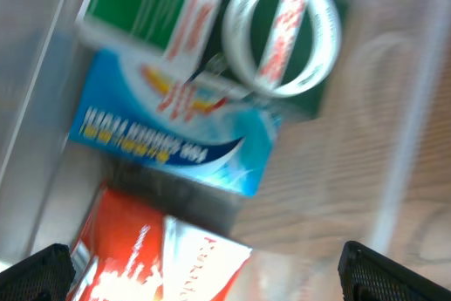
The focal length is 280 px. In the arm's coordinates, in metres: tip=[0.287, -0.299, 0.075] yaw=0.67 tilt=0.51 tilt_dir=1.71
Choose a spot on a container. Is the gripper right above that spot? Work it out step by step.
Container: pixel (10, 180)
Going straight down, the gripper lands at: (170, 222)
Error right in the image ≈ -0.083 m
Error up in the image ≈ 0.020 m
Image right, in the arm's axes = (cos(yaw), sin(yaw)) = (cos(0.67), sin(0.67)) = (0.784, 0.621)
Image up, in the arm's axes = (-sin(yaw), cos(yaw)) = (-0.621, 0.784)
Move = error right × image right + error up × image up = -0.083 × (0.784, 0.621) + 0.020 × (-0.621, 0.784) = (-0.077, -0.036) m
Target = tip + move = (0.287, -0.299) + (-0.077, -0.036) = (0.210, -0.335) m
Distance to move = √((-0.077)² + (-0.036)²) = 0.085 m
Lined up (within 0.02 m)? 0.085 ≥ 0.02, so no
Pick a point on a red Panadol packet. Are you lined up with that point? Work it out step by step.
Red Panadol packet: pixel (157, 266)
Going straight down, the gripper lands at: (170, 222)
Error right in the image ≈ -0.007 m
Error up in the image ≈ -0.023 m
Image right, in the arm's axes = (cos(yaw), sin(yaw)) = (cos(0.67), sin(0.67)) = (0.784, 0.621)
Image up, in the arm's axes = (-sin(yaw), cos(yaw)) = (-0.621, 0.784)
Move = error right × image right + error up × image up = -0.007 × (0.784, 0.621) + (-0.023) × (-0.621, 0.784) = (0.009, -0.022) m
Target = tip + move = (0.287, -0.299) + (0.009, -0.022) = (0.296, -0.321) m
Distance to move = √(0.009² + (-0.022)²) = 0.024 m
Lined up (within 0.02 m)? 0.024 ≥ 0.02, so no
